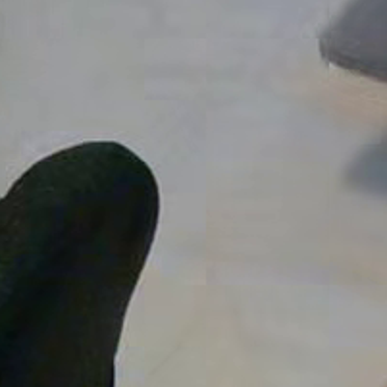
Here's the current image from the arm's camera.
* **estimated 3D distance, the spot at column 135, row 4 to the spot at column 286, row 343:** 0.316 meters
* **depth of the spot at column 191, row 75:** 0.479 meters
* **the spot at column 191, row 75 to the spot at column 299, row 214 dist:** 0.144 meters
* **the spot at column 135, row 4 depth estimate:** 0.561 meters
